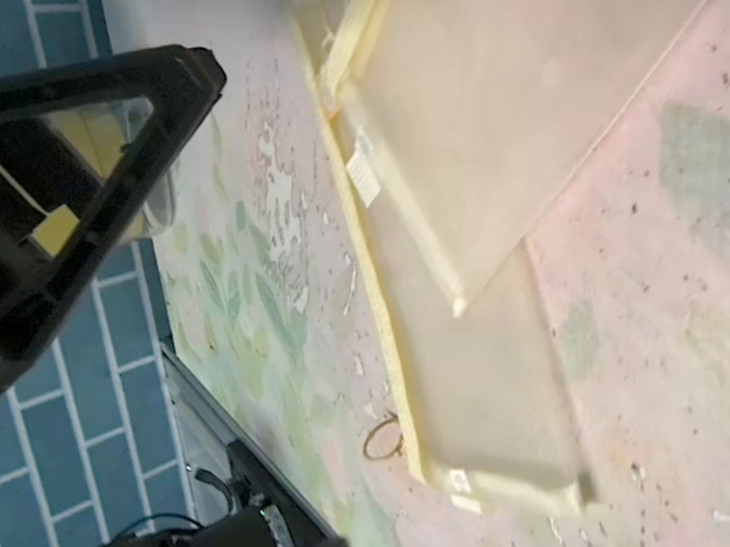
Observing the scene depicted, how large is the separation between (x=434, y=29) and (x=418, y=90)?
2.7 cm

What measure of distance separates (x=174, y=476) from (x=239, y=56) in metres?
0.589

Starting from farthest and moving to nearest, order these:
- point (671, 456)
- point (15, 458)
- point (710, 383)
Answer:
point (15, 458)
point (671, 456)
point (710, 383)

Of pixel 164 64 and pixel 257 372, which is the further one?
pixel 257 372

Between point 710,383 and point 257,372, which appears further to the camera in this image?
point 257,372

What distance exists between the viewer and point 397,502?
1.280 ft

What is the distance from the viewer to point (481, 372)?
275 millimetres

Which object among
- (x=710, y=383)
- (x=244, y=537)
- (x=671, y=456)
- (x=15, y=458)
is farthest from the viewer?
(x=15, y=458)

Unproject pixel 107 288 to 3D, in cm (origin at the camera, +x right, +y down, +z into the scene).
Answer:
(-24.6, 0.8, 77.9)

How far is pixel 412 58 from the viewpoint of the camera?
0.258 meters

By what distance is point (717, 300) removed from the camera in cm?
16.3

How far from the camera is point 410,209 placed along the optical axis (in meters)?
0.288

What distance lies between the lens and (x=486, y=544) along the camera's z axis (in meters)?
0.315

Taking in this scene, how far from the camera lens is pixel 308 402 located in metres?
0.470

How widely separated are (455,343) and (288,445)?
271mm

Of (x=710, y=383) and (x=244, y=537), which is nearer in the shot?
(x=710, y=383)

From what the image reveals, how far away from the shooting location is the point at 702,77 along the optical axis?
0.147m

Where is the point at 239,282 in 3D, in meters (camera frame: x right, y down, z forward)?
(-0.083, 0.003, 0.528)

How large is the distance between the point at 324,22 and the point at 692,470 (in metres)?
0.240

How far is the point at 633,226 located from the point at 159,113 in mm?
132

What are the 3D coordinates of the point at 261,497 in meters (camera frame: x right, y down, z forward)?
(-0.070, 0.162, 0.583)

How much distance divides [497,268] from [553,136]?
0.061 metres

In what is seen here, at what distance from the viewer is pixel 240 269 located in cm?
51.9
